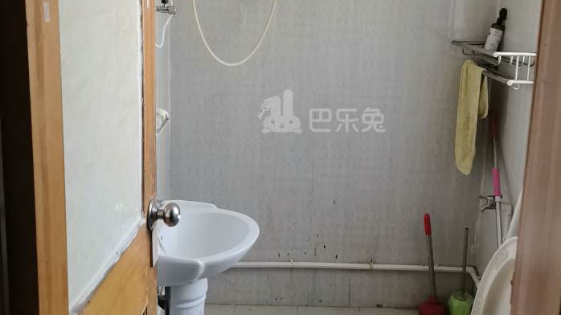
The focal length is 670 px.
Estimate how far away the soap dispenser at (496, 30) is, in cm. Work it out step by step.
Endpoints: (504, 7), (489, 53)
Actual span ≈ 20.5 cm
Span in the image = √((504 − 489)² + (53 − 7)²) = 48 px
Depth = focal length × actual span / span in the image = 670 × 20.5 / 48 = 286.1 cm
